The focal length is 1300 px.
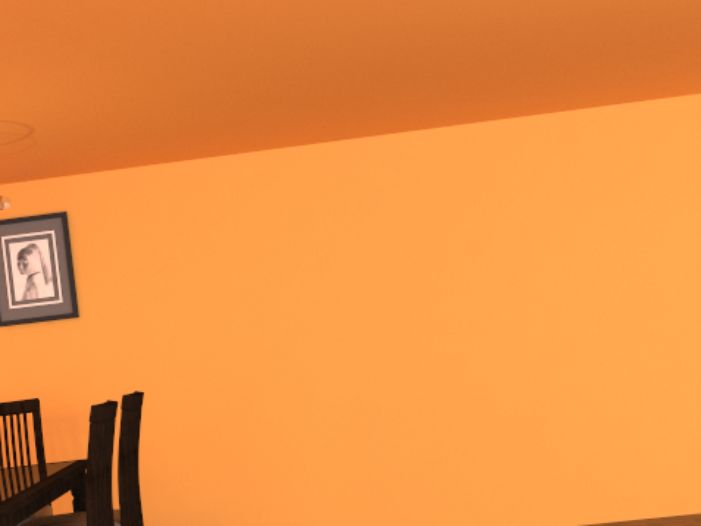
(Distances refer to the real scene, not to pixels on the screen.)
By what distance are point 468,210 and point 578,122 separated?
0.57 metres

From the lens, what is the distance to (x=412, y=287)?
5.54m

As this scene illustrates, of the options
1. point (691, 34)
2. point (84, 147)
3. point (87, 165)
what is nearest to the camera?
point (691, 34)

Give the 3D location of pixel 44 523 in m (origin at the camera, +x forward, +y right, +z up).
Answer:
(4.06, -0.98, -0.83)

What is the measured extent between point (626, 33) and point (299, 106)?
44.3 inches

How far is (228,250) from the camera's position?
217 inches

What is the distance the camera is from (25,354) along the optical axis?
548 centimetres

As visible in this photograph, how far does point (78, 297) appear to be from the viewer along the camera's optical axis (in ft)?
18.0

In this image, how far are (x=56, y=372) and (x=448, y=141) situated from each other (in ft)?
6.31

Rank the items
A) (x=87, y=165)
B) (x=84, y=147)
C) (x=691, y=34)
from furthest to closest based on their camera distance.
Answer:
(x=87, y=165) > (x=84, y=147) > (x=691, y=34)

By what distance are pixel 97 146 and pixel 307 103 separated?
0.85 metres

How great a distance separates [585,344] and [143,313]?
185 centimetres

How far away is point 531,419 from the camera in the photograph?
217 inches

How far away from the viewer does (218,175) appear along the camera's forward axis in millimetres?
5537

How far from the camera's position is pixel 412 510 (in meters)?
5.49

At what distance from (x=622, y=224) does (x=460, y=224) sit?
0.66 meters

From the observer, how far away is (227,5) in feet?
10.1

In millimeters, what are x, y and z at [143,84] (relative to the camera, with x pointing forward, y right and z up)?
(3854, -613, 528)

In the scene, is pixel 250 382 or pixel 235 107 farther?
pixel 250 382

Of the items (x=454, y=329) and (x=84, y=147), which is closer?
(x=84, y=147)

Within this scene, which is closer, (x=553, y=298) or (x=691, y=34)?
(x=691, y=34)

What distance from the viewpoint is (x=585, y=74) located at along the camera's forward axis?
15.6 feet

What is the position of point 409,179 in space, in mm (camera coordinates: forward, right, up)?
(5558, 240, 344)
